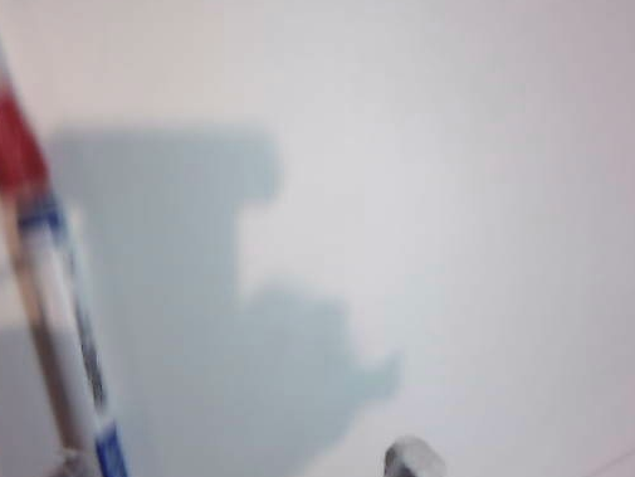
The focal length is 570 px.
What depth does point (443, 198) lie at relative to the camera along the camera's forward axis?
26.0 cm

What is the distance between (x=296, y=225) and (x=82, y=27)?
0.351ft

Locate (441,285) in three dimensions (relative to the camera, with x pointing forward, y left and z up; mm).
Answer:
(270, -58, -22)

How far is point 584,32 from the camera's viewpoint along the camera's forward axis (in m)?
0.263

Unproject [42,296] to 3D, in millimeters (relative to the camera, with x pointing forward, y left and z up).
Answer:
(195, 95, -20)

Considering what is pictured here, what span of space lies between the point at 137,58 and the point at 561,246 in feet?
0.713

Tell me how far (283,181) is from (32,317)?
0.106 m

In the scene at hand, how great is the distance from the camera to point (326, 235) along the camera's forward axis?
242 millimetres

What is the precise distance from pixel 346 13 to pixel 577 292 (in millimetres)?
187

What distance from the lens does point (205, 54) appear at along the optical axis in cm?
20.5

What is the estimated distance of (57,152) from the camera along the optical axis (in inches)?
7.67

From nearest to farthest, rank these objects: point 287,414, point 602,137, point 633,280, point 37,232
point 37,232, point 287,414, point 602,137, point 633,280

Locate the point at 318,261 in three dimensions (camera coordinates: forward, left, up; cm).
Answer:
(24.3, -0.1, -1.0)

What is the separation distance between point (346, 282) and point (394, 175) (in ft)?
0.166

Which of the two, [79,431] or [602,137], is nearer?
[79,431]

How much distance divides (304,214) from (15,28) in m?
0.122

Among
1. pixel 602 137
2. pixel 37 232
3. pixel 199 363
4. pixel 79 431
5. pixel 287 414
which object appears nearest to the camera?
pixel 37 232

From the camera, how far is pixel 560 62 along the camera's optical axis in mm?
263

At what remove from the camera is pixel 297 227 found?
23.6cm

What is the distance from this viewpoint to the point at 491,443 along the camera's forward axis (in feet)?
0.986

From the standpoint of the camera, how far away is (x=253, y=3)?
0.675 feet

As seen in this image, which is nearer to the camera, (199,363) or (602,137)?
(199,363)

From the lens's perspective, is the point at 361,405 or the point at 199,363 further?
the point at 361,405
